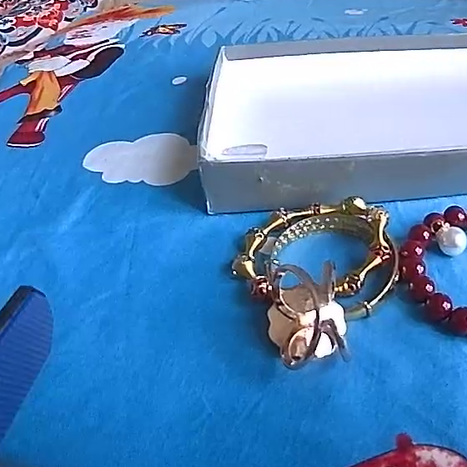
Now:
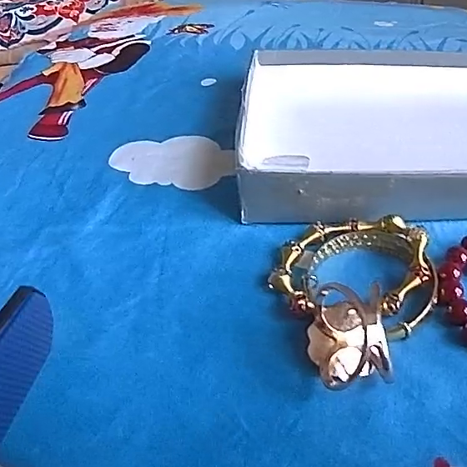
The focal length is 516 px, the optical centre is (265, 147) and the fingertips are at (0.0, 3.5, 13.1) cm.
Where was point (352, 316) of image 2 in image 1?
[311, 297]
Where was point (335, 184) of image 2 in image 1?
[295, 171]
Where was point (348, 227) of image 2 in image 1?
[310, 211]
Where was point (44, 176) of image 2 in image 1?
[22, 182]
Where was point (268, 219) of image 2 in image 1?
[233, 209]
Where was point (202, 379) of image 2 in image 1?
[167, 367]
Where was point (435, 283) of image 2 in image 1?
[396, 262]
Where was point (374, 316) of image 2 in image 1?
[327, 295]
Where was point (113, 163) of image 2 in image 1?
[87, 164]
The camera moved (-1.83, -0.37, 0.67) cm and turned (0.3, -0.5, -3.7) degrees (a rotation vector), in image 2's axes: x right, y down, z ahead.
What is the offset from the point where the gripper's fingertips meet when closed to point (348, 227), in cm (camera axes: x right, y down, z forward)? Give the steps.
Same point in image 1: (310, 211)
Lens distortion: small
Corrected for the turn = (310, 211) rotated by (-0.3, 0.5, 3.7) degrees = (310, 217)
Parallax in x = 310 − 348 = -38 px
Pixels from centre = 310 − 265 = 45 px
Depth = (focal length × move right − pixels from centre × move ahead) ÷ parallax = (516 × (-1.83) − 45 × 0.67) ÷ (-38) = (-944.28 − 30.15) ÷ (-38) = -974.43 ÷ (-38) = 25.6 cm
Right of the camera = (x − centre x) × depth ÷ focal length = (348 − 265) × 25.6 ÷ 516 = 4.1 cm
Down from the camera = (y − centre y) × depth ÷ focal length = (227 − 147) × 25.6 ÷ 516 = 4.0 cm
Offset = (right, down, depth) − fingertips = (4.1, 4.0, 25.6) − (0.0, 3.5, 13.1) = (4.1, 0.5, 12.5) cm
Between the fingers? no
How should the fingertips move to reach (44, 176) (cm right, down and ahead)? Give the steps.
Same point in image 1: (22, 182)
Lens distortion: too large to triangulate
Depth by eye ≈ 30.6 cm
Right of the camera ≈ -14.0 cm
Down from the camera ≈ 1.9 cm
Offset = (right, down, depth) − fingertips = (-14.0, 1.9, 30.6) − (0.0, 3.5, 13.1) = (-14.0, -1.6, 17.5) cm
Between the fingers? no
